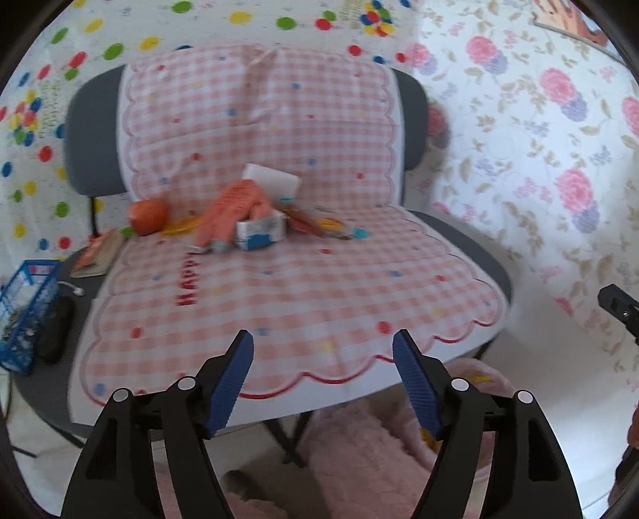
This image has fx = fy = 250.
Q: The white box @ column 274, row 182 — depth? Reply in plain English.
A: Looks like 0.427 metres.
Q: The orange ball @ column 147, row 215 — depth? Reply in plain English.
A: Looks like 0.346 metres.
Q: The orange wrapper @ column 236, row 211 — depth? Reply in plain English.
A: Looks like 0.309 metres.
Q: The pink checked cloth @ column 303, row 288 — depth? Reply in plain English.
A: Looks like 0.274 metres.
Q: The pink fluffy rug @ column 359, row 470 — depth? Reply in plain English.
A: Looks like 0.248 metres.
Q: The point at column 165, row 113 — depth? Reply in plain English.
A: Looks like 0.298 metres.
